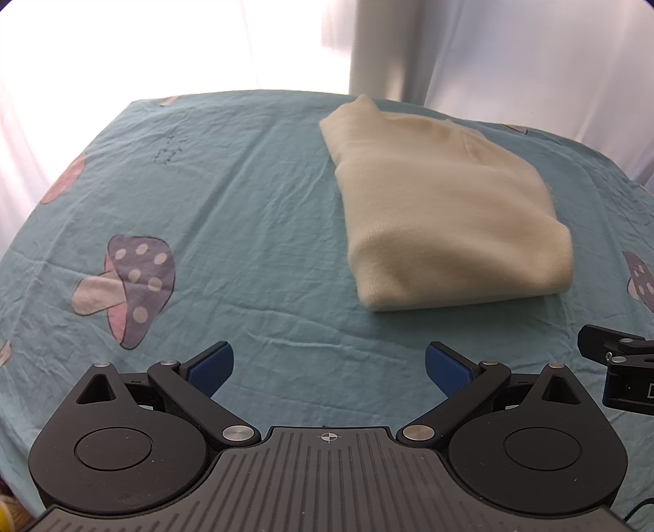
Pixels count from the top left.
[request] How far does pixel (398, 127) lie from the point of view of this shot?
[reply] 341mm.
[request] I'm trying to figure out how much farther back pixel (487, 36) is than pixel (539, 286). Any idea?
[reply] Looks like 146mm.
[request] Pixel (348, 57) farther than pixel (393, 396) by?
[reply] About 226mm.
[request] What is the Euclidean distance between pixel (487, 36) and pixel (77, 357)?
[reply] Estimated: 737mm.
